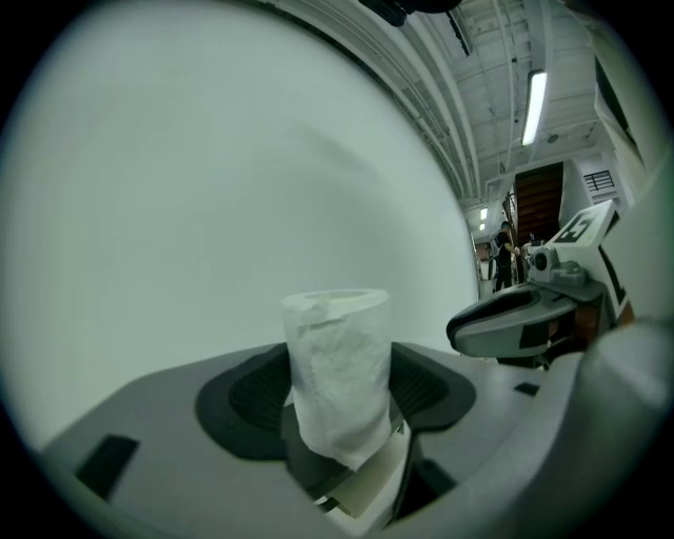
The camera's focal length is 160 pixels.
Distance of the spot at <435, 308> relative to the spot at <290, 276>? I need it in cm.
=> 51.7
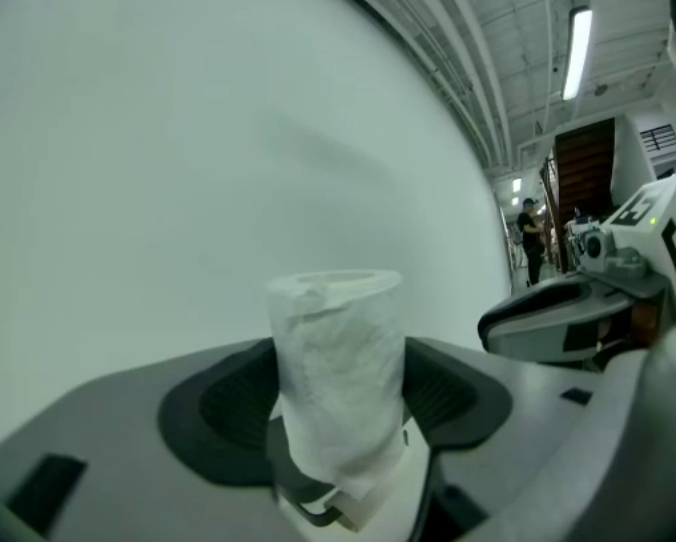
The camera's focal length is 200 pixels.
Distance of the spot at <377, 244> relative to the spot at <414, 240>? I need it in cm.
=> 14.3
